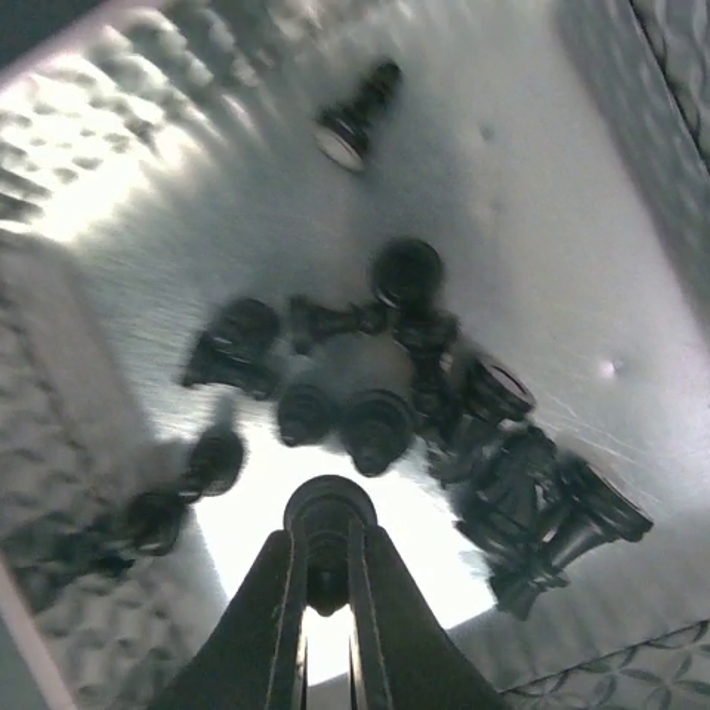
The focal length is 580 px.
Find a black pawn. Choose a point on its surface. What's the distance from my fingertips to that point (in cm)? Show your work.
Where the fingertips would meet: at (325, 558), depth ~ 9.6 cm
Black pawn: at (342, 126), depth ~ 12.6 cm
Ahead = object depth - fingertip depth = 12.6 - 9.6 = 3.0 cm
Right of the fingertips ~ 0.4 cm
Down from the fingertips ~ -8.3 cm
Straight-line distance = sqrt(ahead**2 + right**2 + down**2) = sqrt(3.0**2 + 0.4**2 + (-8.3)**2) = 8.8 cm
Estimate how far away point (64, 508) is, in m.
0.140
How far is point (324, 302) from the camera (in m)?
0.145
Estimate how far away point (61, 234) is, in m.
0.153
